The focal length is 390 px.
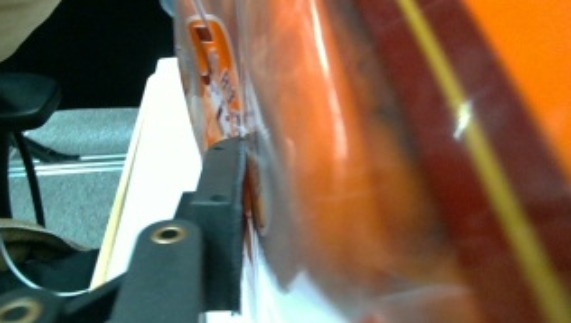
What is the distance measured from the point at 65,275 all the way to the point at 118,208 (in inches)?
4.12

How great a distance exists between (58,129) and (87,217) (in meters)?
0.516

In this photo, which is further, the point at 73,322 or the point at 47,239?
the point at 47,239

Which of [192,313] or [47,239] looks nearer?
[192,313]

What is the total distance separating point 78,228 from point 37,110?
0.857 meters

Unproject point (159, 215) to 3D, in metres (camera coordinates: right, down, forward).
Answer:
(-0.088, 0.038, 0.271)

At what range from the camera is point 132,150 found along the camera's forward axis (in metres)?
0.331

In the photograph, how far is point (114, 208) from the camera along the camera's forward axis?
11.09 inches

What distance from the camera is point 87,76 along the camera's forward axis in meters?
1.284

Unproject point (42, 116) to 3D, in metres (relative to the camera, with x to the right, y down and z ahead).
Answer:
(-0.234, -0.043, 0.360)

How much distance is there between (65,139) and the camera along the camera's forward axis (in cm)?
139.3

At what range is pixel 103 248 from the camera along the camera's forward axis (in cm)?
25.2

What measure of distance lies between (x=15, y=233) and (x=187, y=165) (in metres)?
0.155

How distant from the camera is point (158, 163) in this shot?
314 millimetres

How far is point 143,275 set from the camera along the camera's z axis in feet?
0.201

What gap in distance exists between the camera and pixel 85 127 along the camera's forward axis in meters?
1.454

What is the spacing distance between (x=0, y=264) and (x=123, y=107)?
46.99 inches

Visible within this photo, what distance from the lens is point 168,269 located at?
0.063m

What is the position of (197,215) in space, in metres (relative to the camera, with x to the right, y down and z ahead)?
(-0.018, 0.011, 0.079)
